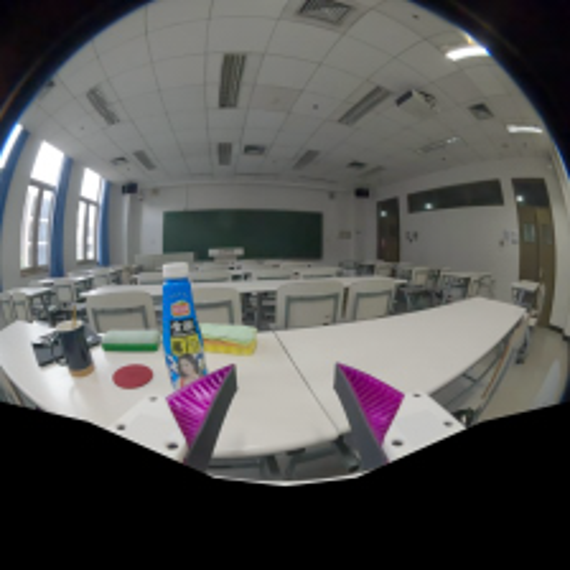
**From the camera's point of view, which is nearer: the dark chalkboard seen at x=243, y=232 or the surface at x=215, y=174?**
the surface at x=215, y=174

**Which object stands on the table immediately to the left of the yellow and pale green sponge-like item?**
A blue bottle with a white cap

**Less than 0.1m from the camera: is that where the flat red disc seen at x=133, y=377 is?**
no

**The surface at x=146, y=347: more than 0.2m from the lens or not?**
yes

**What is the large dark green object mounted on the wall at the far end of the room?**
A chalkboard

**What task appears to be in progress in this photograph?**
A gripper appears to be positioned to handle items on a classroom table, although it is not holding anything yet.

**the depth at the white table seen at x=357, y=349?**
0.48m

